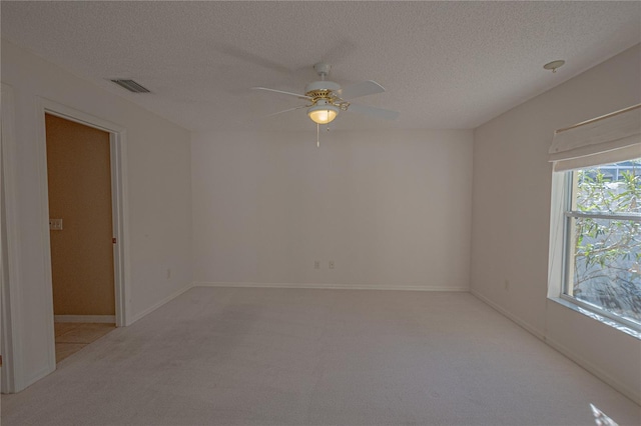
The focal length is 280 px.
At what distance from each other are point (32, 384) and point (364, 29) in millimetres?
3436

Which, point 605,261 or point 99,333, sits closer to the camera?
point 605,261

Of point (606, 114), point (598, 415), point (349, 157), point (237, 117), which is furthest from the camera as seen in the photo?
point (349, 157)

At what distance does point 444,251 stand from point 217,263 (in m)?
3.58

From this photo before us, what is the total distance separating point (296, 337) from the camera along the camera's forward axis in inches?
111

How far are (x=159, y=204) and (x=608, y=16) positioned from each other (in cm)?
441

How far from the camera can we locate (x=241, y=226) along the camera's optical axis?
4.51 metres

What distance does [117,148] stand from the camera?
2965mm

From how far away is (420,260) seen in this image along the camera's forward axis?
14.3ft

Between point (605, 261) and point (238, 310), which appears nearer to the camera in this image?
point (605, 261)

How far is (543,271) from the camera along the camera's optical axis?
9.02ft

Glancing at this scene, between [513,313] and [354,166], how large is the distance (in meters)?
2.77

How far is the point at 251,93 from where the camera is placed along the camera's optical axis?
2828 mm

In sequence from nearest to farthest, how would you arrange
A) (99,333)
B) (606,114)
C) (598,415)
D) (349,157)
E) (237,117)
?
(598,415)
(606,114)
(99,333)
(237,117)
(349,157)

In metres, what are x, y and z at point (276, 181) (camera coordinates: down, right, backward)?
(-0.50, -0.69, -4.45)

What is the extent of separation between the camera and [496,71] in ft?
7.67

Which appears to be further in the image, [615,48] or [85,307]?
[85,307]

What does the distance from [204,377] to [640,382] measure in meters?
3.05

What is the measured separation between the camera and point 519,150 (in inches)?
123

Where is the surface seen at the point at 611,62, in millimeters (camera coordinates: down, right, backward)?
(-1117, 2157, -2078)

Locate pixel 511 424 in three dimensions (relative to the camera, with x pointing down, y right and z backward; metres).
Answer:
(1.30, 1.17, -1.72)

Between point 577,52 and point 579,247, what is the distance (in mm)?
1620

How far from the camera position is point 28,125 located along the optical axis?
6.77 feet
